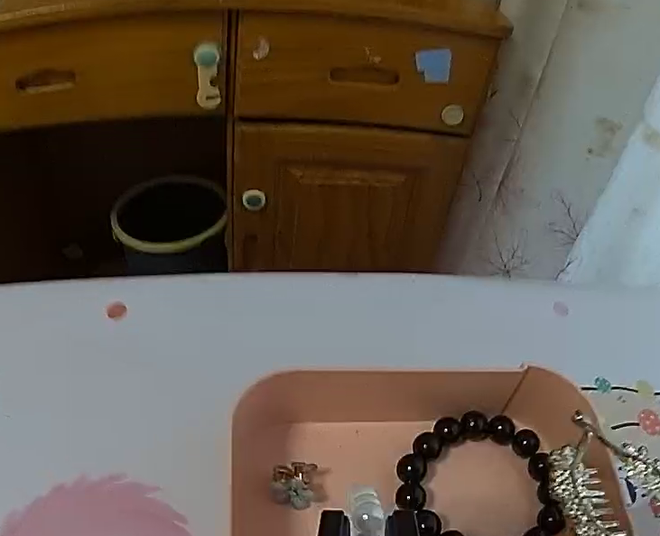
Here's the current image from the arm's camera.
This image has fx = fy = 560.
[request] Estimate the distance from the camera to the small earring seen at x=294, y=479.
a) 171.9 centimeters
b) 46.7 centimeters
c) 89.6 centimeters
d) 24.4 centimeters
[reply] d
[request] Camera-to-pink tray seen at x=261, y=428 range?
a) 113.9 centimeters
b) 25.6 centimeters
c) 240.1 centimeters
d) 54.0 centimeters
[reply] b
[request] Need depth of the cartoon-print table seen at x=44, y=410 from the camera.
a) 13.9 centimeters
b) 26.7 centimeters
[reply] b
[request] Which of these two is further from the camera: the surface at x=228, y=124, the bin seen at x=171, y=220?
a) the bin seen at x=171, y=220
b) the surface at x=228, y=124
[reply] a
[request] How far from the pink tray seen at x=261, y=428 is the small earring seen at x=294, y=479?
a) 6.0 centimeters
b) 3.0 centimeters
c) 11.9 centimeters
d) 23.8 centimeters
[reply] b
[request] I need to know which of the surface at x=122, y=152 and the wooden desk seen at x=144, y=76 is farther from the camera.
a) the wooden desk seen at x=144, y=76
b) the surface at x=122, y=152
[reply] b
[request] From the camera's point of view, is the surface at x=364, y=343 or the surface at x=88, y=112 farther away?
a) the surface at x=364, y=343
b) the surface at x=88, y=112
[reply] b
